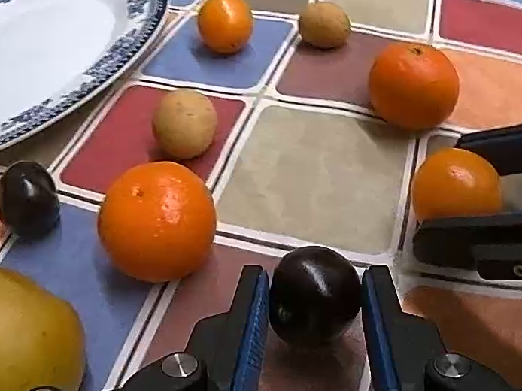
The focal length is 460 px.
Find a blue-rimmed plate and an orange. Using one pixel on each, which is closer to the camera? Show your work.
Blue-rimmed plate: at (25, 53), depth ≈ 24.4 cm
Orange: at (159, 213), depth ≈ 13.2 cm
Compare the depths: 13.2 < 24.4
Closer: orange
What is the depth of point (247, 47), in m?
0.244
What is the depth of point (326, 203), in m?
0.174
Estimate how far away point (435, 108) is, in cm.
18.7
